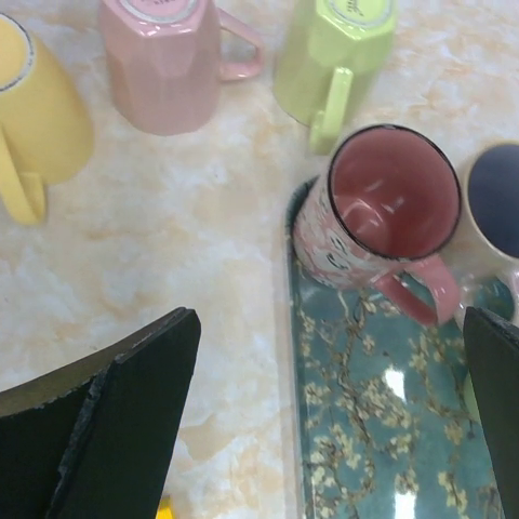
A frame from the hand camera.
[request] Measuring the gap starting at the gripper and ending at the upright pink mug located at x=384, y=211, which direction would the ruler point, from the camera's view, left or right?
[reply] right
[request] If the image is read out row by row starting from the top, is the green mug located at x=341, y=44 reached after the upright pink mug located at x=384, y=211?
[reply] no
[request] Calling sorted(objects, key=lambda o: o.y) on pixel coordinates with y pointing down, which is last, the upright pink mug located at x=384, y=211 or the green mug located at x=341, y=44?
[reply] the upright pink mug
